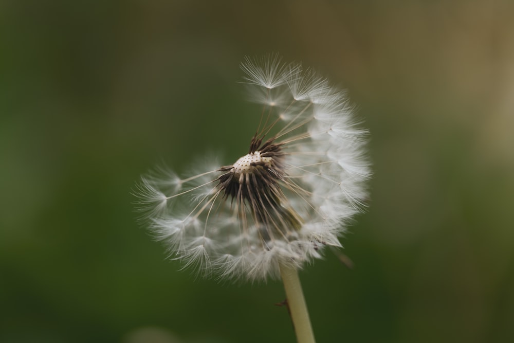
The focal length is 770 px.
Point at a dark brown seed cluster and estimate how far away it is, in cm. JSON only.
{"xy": [262, 189], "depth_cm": 13.0}
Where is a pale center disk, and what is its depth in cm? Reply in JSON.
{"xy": [248, 162], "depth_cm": 13.0}
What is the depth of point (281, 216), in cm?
13.2
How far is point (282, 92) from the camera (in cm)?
16.0
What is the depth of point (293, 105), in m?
0.16
